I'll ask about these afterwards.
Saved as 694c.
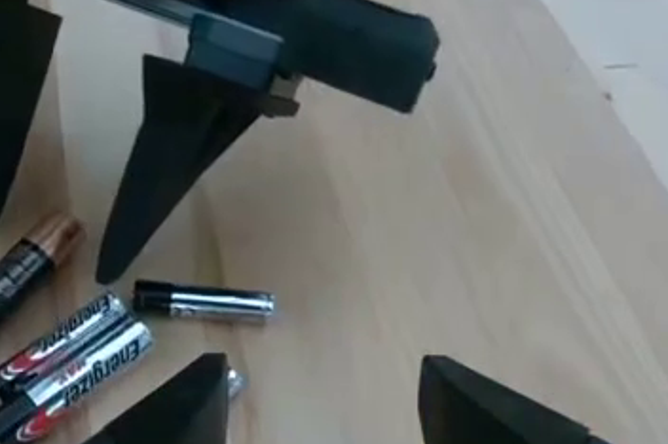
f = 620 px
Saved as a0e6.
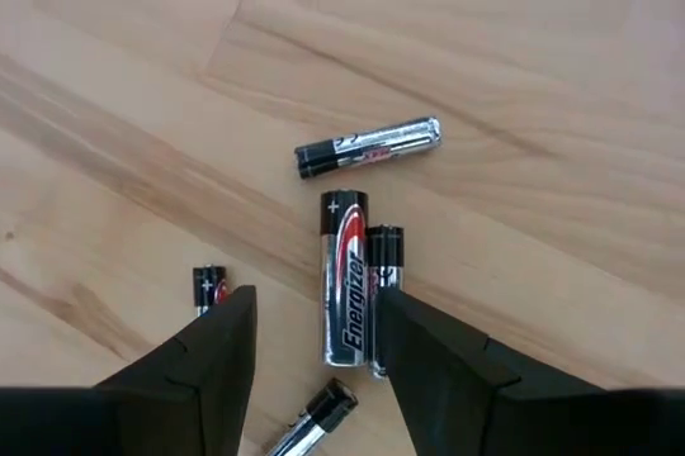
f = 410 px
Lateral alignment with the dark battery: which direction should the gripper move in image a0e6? Left
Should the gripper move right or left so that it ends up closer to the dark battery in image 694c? Left
